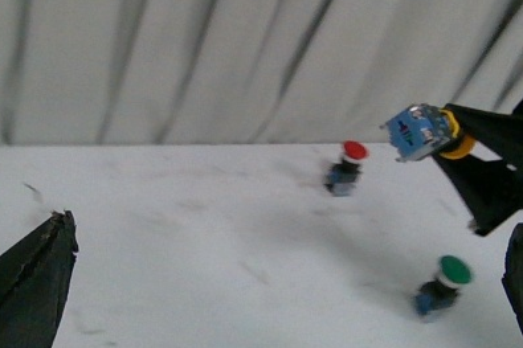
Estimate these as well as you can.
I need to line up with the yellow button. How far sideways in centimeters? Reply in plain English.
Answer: Should be 11.9 cm to the right.
